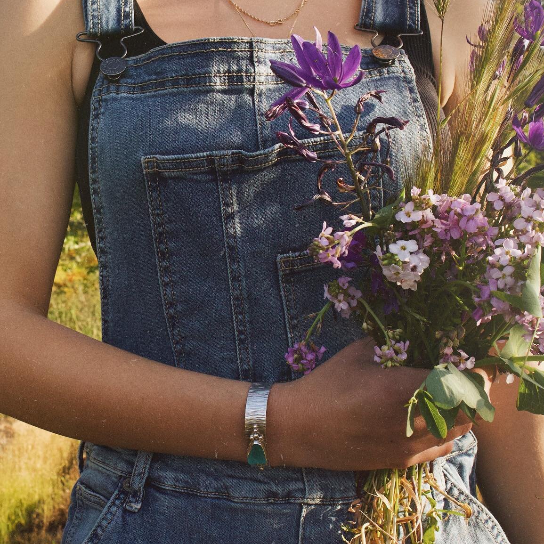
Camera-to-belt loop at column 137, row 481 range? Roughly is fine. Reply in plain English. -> I'd estimate 29 inches.
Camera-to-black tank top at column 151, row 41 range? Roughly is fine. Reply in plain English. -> I'd estimate 32 inches.
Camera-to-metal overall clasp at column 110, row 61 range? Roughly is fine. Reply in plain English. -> I'd estimate 31 inches.
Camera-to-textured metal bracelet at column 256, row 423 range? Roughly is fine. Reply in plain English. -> I'd estimate 29 inches.
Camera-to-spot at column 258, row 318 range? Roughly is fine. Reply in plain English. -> I'd estimate 31 inches.
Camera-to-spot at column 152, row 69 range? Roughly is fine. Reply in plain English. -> I'd estimate 31 inches.
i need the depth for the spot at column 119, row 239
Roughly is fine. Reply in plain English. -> 31 inches from the camera.
